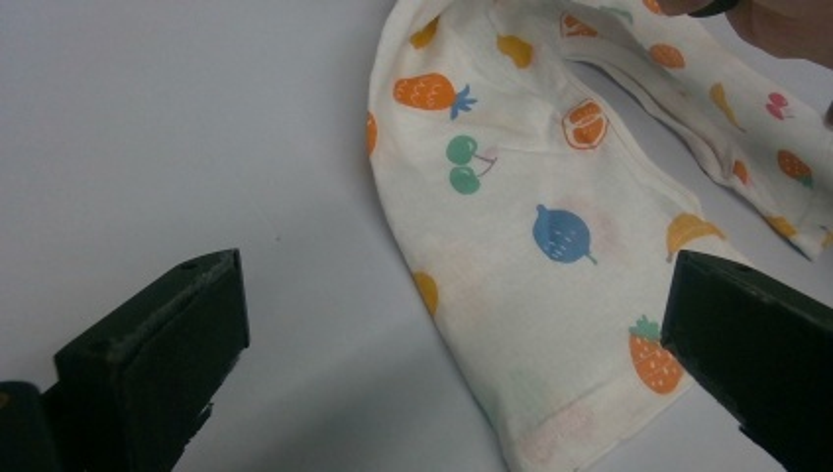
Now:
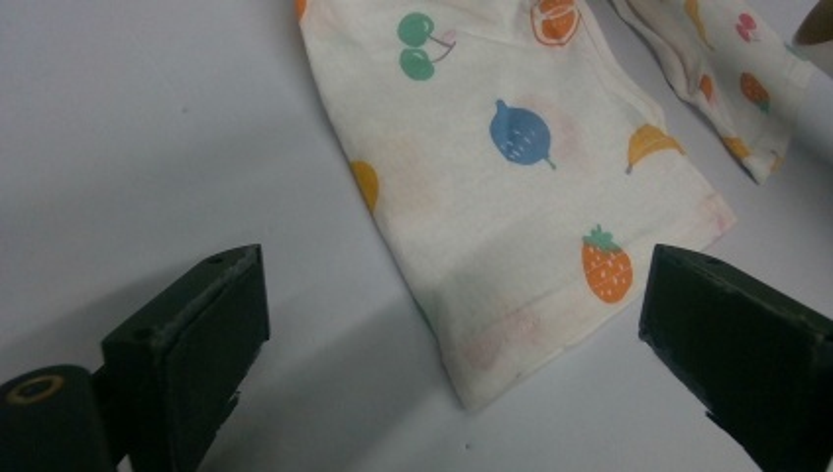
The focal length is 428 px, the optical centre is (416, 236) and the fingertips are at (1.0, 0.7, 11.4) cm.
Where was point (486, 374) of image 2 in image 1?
[544, 469]
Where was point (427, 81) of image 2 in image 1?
[474, 194]
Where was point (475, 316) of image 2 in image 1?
[531, 412]
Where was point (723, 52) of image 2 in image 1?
[756, 132]
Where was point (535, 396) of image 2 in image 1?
out of view
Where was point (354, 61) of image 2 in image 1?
[412, 184]
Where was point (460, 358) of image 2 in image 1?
[519, 454]
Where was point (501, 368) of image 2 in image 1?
[559, 463]
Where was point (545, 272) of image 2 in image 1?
[594, 365]
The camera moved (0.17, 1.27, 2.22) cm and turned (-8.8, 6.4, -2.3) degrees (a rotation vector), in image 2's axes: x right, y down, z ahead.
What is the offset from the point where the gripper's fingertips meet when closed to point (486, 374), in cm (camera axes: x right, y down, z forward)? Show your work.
Match in image 1: (544, 469)
Lens distortion: small, but the shift is too small to rely on once the turn is undone
Estimated depth ≈ 11.9 cm
Right of the camera = (x - centre x) * depth / focal length = (486 - 416) * 11.9 / 428 = 1.9 cm
Down from the camera = (y - centre y) * depth / focal length = (374 - 236) * 11.9 / 428 = 3.8 cm
From the fingertips = (right, down, depth) - fingertips = (1.9, 3.8, 11.9) - (1.0, 0.7, 11.4) = (0.9, 3.1, 0.5) cm
Would the fingertips close on that exact spot? no
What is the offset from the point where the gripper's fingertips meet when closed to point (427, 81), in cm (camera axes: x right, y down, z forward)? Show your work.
Match in image 1: (474, 194)
Lens distortion: small
With the camera's turn undone = (474, 194) rotated by (8.8, -6.4, 2.3) degrees = (430, 128)
Disparity in y = 128 - 81 = 47 px
Pixels from centre = 128 - 236 = -108 px
Depth = (focal length * move down - pixels from centre * move ahead) / disparity = (428 * 1.27 - (-108) * 2.22) / 47 = (543.56 - (-239.76)) / 47 = 783.32 / 47 = 16.7 cm
Right of the camera = (x - centre x) * depth / focal length = (427 - 416) * 16.7 / 428 = 0.4 cm
Down from the camera = (y - centre y) * depth / focal length = (81 - 236) * 16.7 / 428 = -6.0 cm
From the fingertips = (right, down, depth) - fingertips = (0.4, -6.0, 16.7) - (1.0, 0.7, 11.4) = (-0.6, -6.7, 5.3) cm
Would the fingertips close on that exact spot? no
